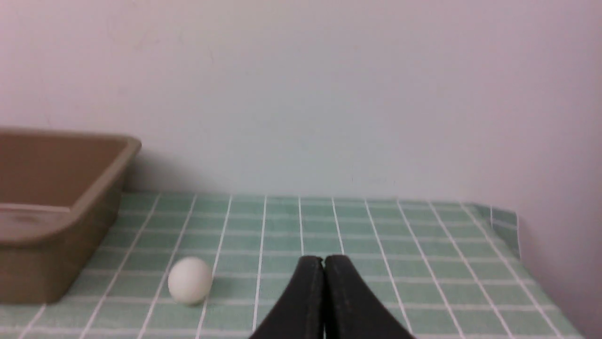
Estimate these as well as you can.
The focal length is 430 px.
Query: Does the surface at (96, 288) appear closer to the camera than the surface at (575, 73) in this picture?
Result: yes
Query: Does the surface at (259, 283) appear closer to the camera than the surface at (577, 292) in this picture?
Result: yes
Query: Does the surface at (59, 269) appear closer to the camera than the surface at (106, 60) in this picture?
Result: yes
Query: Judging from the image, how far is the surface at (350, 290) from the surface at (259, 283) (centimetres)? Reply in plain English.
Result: A straight line from the surface at (350, 290) to the surface at (259, 283) would be 36.3cm long.
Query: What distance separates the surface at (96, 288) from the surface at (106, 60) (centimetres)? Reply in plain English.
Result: The Euclidean distance from the surface at (96, 288) to the surface at (106, 60) measures 27.0cm.
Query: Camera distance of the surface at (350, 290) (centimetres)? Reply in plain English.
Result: The distance between the camera and the surface at (350, 290) comes out to 9.4cm.
